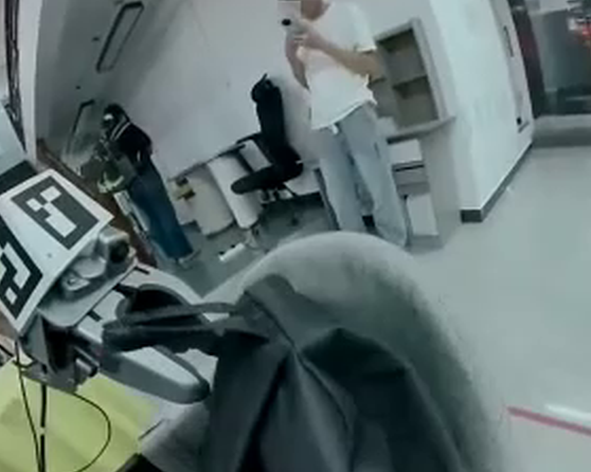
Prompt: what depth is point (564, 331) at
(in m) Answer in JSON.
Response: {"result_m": 0.93}

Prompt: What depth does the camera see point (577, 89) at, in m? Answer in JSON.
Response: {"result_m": 2.87}

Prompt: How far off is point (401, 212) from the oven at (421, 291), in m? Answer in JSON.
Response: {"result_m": null}

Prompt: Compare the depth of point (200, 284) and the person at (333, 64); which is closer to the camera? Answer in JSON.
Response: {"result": "person at (333, 64)"}

